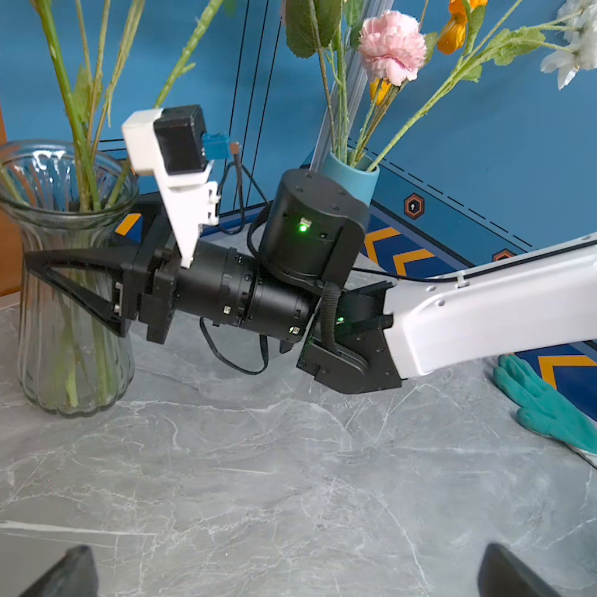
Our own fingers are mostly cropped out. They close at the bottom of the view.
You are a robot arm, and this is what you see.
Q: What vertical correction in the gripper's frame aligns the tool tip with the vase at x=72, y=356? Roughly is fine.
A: down: 8cm
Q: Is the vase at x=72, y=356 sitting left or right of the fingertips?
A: left
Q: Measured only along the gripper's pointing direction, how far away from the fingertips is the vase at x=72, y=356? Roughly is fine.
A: 25cm
